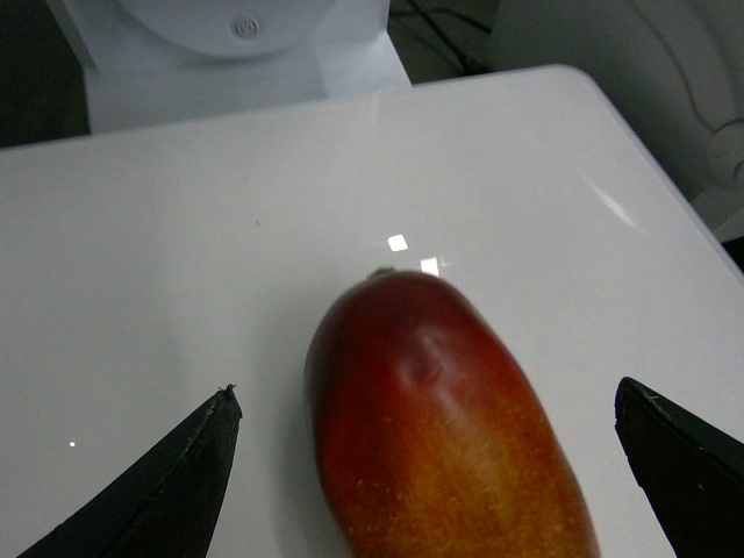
distance gripper fingertips→the round scanner located at column 215, row 28? Measure in meters. Answer in JSON. Answer: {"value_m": 0.232}
